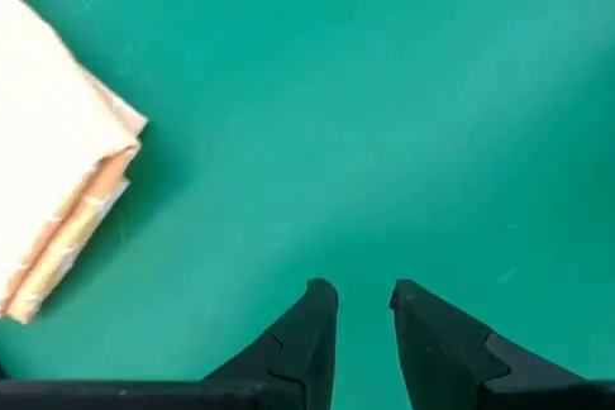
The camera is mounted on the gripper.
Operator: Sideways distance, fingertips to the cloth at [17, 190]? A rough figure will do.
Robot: left 155 mm
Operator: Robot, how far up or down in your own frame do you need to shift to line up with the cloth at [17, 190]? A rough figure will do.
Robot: up 9 mm
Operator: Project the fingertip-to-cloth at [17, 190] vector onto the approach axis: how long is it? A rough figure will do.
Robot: 86 mm
